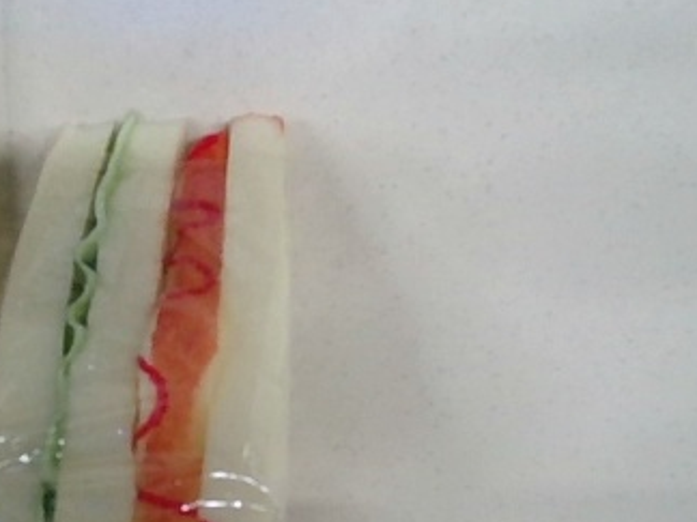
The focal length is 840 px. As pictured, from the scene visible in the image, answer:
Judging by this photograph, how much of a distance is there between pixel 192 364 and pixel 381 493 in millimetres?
82

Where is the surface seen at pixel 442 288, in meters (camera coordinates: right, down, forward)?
(0.020, 0.007, 0.190)

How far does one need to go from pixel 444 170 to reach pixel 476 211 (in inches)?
0.45

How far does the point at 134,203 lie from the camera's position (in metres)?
0.16

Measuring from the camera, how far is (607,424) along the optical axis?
0.20m

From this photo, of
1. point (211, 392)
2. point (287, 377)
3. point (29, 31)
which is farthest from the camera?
point (287, 377)

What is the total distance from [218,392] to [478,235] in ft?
0.26

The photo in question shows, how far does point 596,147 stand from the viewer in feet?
0.61

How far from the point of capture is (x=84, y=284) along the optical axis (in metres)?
0.14

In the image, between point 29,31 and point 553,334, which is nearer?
point 29,31

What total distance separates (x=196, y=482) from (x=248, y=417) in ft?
0.05

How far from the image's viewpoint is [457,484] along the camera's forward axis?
201mm

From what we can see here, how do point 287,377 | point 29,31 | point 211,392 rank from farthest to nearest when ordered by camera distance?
point 287,377
point 29,31
point 211,392

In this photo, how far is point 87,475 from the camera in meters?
0.12

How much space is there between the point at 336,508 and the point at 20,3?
0.13 meters

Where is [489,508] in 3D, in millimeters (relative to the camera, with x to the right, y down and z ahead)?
(34, 60, 204)

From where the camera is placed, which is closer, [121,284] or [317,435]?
[121,284]

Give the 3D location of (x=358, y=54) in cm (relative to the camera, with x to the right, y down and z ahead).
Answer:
(0.1, -4.2, 17.8)

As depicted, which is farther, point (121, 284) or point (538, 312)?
point (538, 312)

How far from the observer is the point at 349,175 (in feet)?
0.60

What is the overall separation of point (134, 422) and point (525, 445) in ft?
0.35

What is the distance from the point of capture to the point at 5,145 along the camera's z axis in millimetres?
173

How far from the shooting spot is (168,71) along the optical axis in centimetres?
17.4
